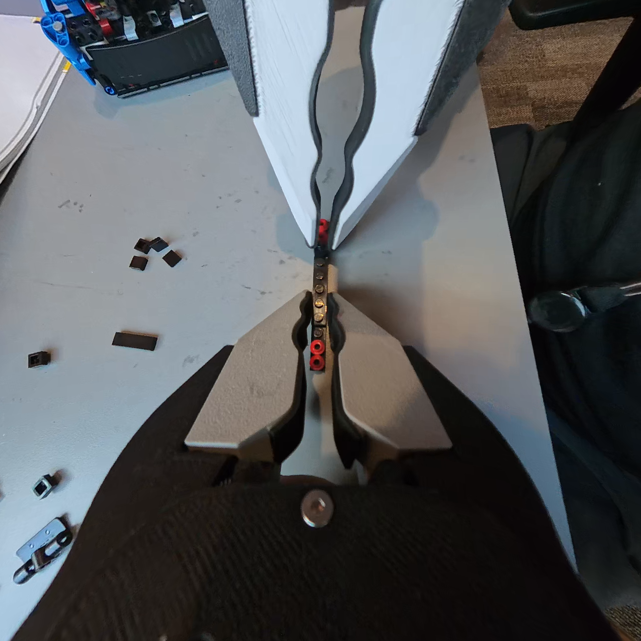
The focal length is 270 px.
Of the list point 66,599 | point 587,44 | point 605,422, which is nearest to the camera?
point 66,599

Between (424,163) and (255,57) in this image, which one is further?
(424,163)

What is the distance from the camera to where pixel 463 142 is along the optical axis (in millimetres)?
172

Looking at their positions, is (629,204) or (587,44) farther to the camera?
(587,44)

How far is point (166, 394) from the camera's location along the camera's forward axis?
148 millimetres

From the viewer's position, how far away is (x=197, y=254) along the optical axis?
0.547 feet

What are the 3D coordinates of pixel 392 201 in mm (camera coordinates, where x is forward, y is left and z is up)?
(166, -44, 74)

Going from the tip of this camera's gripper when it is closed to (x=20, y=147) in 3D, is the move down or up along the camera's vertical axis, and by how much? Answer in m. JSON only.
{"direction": "up", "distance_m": 0.108}

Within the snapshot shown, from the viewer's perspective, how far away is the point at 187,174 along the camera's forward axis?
18.1 centimetres

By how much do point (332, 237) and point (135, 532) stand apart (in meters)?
0.130

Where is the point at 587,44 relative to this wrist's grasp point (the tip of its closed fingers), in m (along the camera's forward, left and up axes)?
(0.866, -1.012, 1.031)

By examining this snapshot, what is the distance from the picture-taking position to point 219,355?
0.299ft

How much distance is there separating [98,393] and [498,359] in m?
0.219

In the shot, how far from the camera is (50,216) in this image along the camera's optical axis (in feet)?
0.590

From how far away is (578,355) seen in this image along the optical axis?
0.615 ft

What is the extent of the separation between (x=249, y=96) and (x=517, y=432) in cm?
18.4

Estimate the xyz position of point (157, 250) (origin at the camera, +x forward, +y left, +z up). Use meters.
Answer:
(0.167, 0.101, 0.043)

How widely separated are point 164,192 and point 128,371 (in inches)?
4.61

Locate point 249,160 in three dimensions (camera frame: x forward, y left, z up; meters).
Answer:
(0.180, 0.048, 0.108)

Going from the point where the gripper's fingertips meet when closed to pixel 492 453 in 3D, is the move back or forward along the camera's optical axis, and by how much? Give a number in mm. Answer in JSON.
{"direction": "back", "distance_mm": 90}

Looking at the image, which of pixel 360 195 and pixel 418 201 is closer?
pixel 360 195

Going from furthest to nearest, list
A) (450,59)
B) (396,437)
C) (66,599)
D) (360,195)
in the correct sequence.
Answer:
(360,195), (450,59), (396,437), (66,599)

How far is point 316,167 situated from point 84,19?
0.618 ft

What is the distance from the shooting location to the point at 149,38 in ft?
0.556

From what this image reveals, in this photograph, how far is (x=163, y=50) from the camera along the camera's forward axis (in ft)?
0.580

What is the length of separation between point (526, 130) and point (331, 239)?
28.0 cm

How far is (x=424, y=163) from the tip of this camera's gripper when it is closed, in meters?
0.109
